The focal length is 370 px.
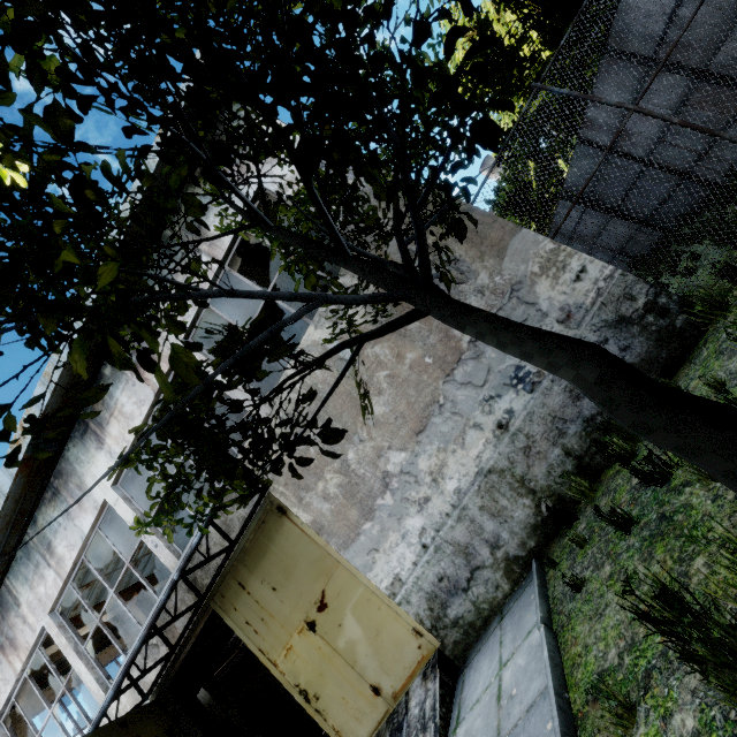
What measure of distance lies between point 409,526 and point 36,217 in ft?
20.8

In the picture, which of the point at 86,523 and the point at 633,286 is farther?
the point at 86,523

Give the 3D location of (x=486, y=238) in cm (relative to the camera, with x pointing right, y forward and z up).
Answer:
(193, 603, 212)

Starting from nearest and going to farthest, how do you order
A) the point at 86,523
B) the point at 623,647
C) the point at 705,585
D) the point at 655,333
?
1. the point at 705,585
2. the point at 623,647
3. the point at 655,333
4. the point at 86,523

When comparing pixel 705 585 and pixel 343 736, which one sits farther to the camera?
pixel 343 736

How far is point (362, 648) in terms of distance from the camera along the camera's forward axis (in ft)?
21.3

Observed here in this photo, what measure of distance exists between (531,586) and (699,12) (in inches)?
371

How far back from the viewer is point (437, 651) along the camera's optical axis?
6.04m

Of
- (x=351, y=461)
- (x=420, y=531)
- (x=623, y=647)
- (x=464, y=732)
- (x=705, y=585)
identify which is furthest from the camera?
(x=351, y=461)

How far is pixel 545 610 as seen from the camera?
4.24 m

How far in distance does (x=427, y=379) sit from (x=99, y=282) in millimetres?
5083

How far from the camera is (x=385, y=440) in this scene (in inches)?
257

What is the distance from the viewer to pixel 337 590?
6699 mm

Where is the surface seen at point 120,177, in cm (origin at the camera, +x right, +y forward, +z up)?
(-314, 466, 241)

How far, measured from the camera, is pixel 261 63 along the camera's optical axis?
2.37 meters

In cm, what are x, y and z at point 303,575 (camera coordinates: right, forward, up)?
(-123, 695, -390)

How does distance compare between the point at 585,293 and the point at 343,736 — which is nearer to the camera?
the point at 585,293

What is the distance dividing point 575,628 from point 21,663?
45.5 ft

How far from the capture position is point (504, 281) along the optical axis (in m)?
5.91

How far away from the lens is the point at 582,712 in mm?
2871

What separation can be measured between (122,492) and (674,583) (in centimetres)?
1037

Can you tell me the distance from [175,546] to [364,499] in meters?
4.87

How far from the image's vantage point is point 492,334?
2.81 metres
